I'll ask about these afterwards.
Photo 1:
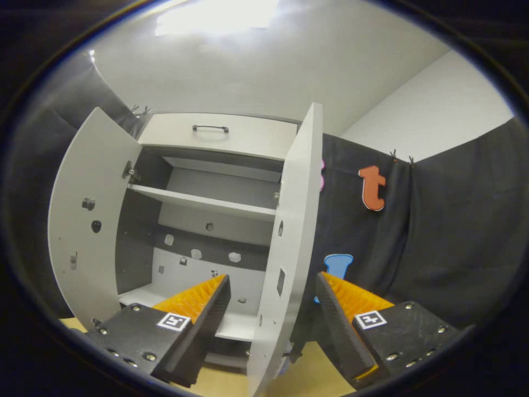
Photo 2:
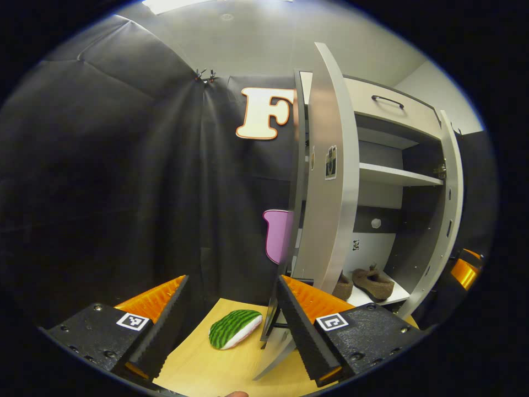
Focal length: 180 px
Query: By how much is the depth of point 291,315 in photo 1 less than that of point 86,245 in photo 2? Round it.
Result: 6 centimetres
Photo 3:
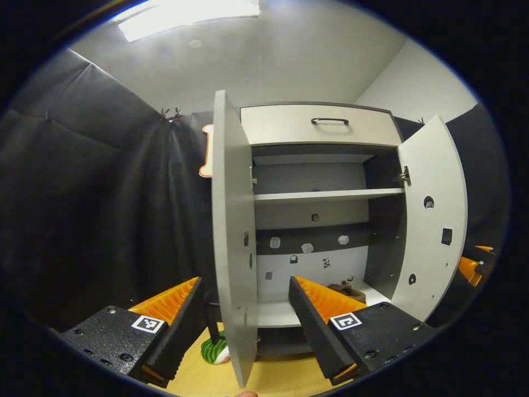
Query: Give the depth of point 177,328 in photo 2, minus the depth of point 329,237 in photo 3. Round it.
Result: -60 centimetres
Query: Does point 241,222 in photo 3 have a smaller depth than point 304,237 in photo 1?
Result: no
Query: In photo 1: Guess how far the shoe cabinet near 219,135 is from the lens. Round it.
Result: 46 centimetres
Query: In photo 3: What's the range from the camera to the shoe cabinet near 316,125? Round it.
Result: 45 centimetres
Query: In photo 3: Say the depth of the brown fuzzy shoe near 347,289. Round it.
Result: 52 centimetres
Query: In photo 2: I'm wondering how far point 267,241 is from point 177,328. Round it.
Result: 66 centimetres
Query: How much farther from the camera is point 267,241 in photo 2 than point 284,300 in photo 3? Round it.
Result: 14 centimetres
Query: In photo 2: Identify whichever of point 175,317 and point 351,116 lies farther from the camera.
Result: point 351,116
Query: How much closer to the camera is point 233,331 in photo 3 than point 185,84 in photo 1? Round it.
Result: 147 centimetres
